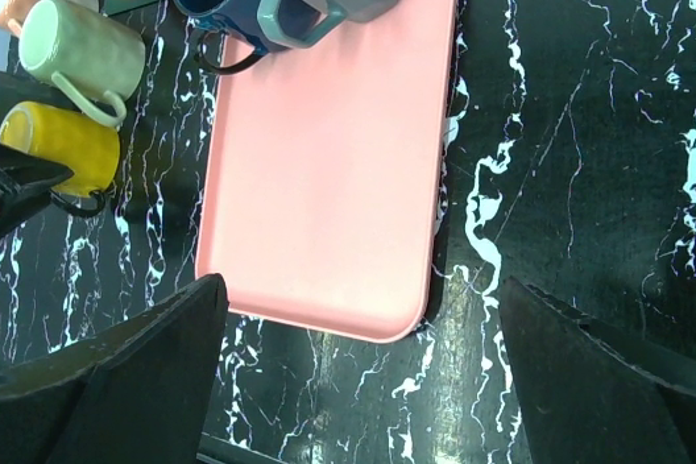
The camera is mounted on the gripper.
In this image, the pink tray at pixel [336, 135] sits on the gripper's left.
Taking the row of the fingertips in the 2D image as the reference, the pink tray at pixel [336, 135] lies above it.
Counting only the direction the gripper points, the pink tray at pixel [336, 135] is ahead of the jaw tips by 225 mm.
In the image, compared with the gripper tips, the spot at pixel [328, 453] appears lower.
